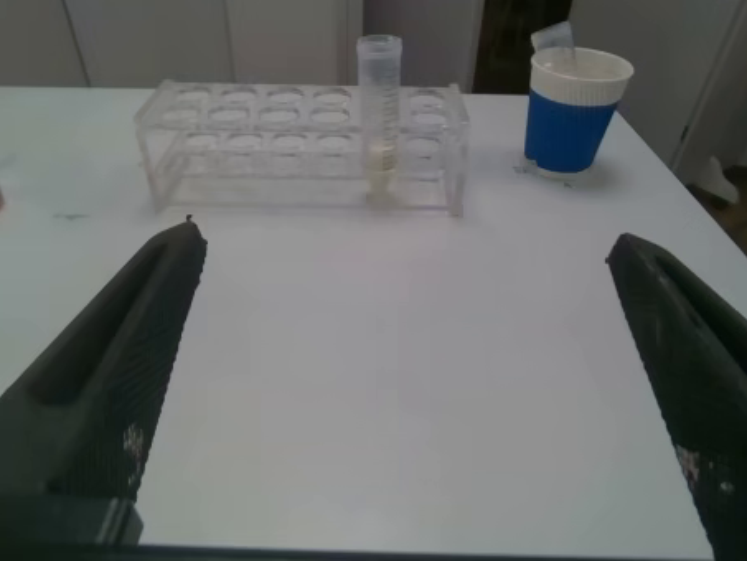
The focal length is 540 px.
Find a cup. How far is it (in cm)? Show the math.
Position in the image: (581, 76)
Edges: (573, 175), (583, 48)
Size in the image = sqrt((583 - 573)^2 + (175 - 48)^2) = 127 px
Actual size ≈ 10.3 cm
Depth = focal length * actual size / size in the image = 540 * 10.3 / 127 = 43.8 cm
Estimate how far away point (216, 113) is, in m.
0.410
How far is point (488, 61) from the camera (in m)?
2.681
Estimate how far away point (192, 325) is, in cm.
32.1
